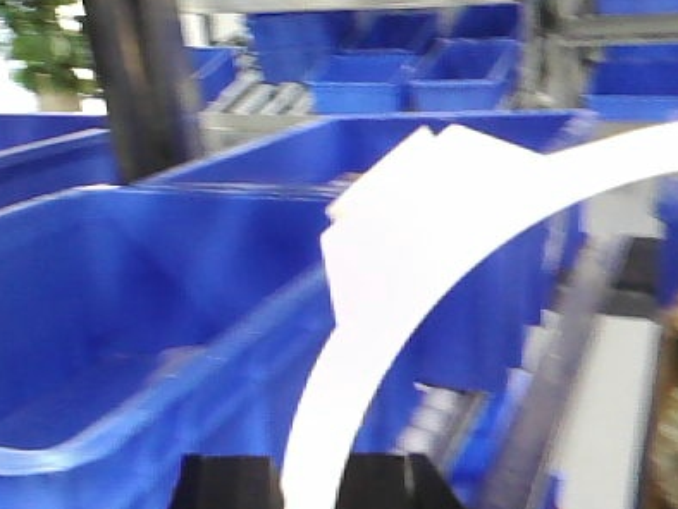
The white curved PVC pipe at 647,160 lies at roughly 11 centimetres from the camera.
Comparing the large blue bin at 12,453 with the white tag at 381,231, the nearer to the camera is the white tag.
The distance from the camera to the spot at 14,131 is 114 centimetres.
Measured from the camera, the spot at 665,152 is 11 centimetres away.
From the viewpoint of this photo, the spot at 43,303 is 66 centimetres away.
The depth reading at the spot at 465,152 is 13 centimetres.
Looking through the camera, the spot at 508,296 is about 64 centimetres away.
